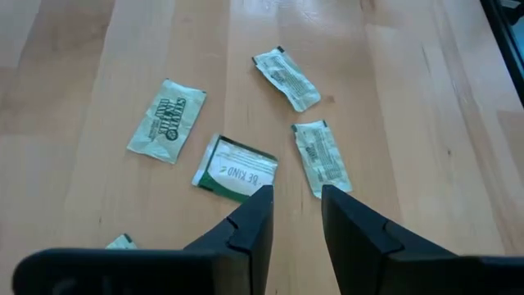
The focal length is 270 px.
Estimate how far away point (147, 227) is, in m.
0.162
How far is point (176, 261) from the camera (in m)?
0.034
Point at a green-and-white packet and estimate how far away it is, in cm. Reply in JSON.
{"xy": [322, 162], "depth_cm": 20.5}
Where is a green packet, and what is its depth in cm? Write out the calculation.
Pixel: (237, 168)
Edges: (202, 158), (270, 185)
Size in the image = √((270 − 202)² + (185 − 158)²) = 73 px
Physical size ≈ 5.1 cm
Distance from the camera = focal length × physical size ÷ size in the image = 270 × 5.1 ÷ 73 = 18.9 cm
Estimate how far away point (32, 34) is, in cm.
18.9
